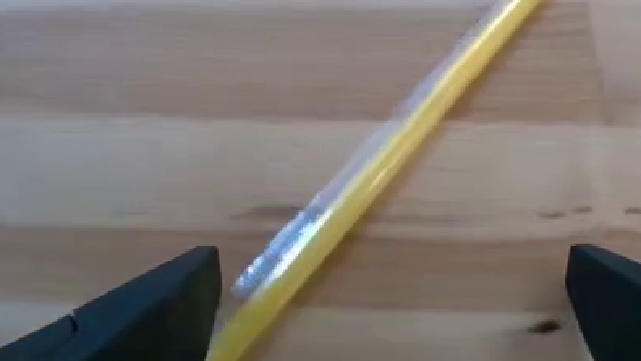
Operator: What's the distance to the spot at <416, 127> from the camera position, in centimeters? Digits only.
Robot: 12.4
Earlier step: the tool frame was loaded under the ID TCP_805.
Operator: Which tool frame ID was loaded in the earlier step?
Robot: TCP_805
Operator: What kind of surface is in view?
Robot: It is a light wooden surface with visible grain and planks of differing shades.
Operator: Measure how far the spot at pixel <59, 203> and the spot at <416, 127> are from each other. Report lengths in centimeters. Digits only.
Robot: 8.5
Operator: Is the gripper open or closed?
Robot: The gripper is open, with its two dark fingers apart.
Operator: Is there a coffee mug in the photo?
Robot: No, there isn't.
